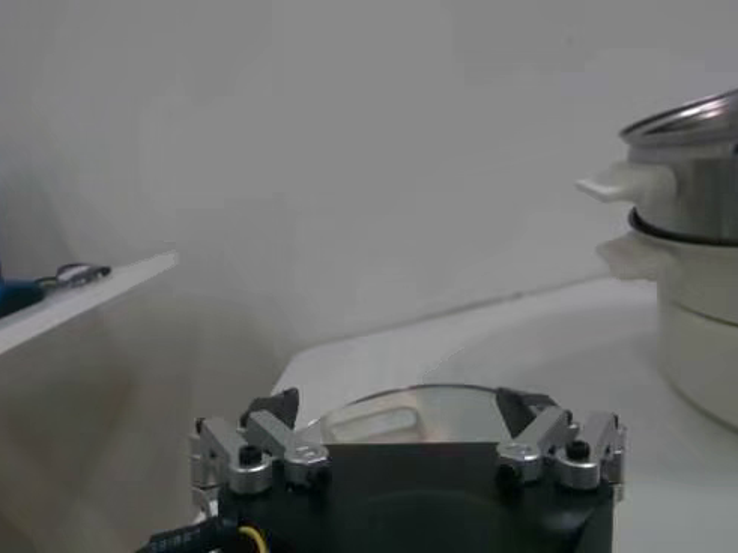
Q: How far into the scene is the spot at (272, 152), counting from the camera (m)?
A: about 0.708 metres
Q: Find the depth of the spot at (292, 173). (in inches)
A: about 28.1 inches
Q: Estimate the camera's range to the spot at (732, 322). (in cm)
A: about 31.3 centimetres
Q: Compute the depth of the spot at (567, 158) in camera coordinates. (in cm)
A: about 66.2 centimetres
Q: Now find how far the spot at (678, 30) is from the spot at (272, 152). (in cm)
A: about 54.6 centimetres
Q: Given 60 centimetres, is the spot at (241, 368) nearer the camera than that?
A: no
